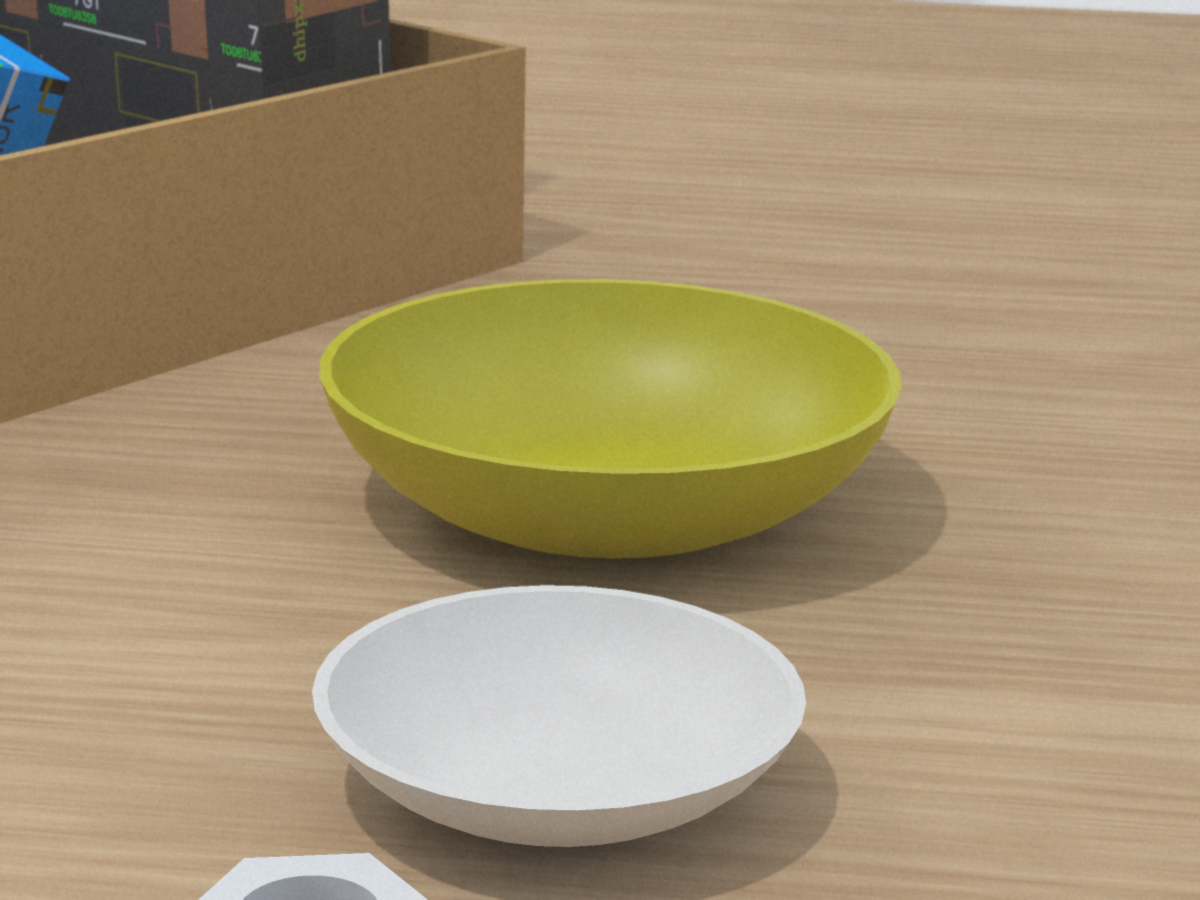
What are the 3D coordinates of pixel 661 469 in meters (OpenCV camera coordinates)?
(0.014, 0.004, 0.567)

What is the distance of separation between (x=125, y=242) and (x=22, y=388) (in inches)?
2.06

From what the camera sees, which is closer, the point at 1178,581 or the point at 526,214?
the point at 1178,581

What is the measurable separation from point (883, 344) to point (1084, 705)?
0.813 feet

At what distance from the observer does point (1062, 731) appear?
0.536m

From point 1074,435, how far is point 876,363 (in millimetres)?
89

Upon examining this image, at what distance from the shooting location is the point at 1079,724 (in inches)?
21.22

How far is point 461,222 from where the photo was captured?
2.696ft

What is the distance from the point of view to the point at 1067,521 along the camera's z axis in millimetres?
646

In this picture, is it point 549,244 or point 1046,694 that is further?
point 549,244

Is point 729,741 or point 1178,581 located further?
point 1178,581

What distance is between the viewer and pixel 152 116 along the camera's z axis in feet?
2.712

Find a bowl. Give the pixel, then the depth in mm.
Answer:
(558,711), 530 mm

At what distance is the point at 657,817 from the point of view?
462 millimetres

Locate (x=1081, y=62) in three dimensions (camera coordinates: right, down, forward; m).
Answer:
(0.230, -0.185, 1.178)

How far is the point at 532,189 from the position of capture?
940mm

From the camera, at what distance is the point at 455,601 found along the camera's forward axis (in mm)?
538

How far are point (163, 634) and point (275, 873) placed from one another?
0.479 feet
